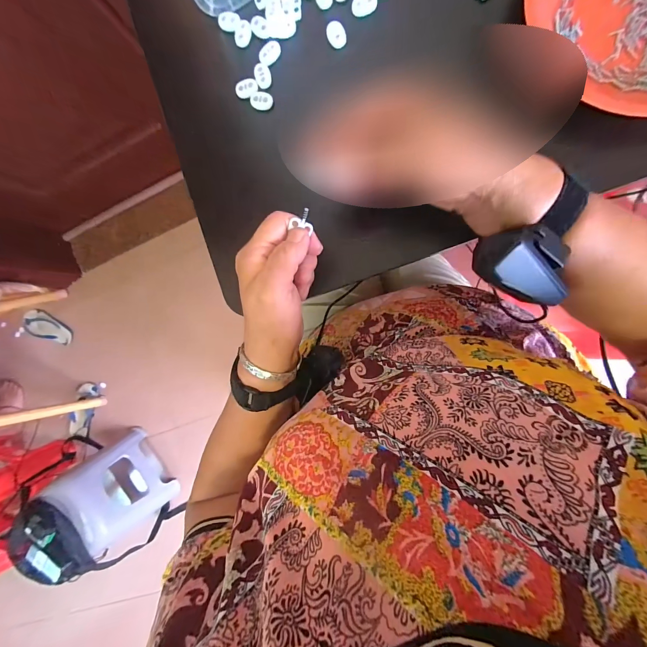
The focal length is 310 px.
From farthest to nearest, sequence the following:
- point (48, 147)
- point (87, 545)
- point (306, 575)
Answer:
point (48, 147) > point (87, 545) > point (306, 575)

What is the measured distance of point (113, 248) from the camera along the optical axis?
1.28 m

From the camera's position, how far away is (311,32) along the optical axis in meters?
0.30

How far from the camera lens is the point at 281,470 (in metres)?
0.21

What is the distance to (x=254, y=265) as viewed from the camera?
22.6cm

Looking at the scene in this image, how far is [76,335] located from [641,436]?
1.65 meters

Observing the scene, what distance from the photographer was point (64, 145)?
1094 mm

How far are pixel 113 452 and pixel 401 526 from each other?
1287 millimetres

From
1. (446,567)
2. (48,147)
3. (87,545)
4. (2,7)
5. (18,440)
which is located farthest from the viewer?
(18,440)

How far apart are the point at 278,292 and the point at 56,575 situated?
4.201ft

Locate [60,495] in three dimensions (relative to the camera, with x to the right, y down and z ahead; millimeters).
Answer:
(-788, 516, 919)

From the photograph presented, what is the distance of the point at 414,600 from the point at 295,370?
172mm

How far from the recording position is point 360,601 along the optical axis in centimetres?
15.1

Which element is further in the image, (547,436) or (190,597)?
(190,597)

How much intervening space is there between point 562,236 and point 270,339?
0.21 m

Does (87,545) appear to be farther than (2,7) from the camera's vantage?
Yes

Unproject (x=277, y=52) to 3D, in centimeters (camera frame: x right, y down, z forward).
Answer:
(-4.5, -26.5, 30.1)

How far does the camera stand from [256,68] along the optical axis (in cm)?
30.1

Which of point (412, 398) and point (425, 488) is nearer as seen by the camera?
point (425, 488)

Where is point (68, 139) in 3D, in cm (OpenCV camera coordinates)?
(-90.0, -65.0, 108.7)

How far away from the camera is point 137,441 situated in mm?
1188

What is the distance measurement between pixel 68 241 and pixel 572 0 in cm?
154.8

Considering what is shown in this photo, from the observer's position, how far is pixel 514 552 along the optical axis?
13.7 cm
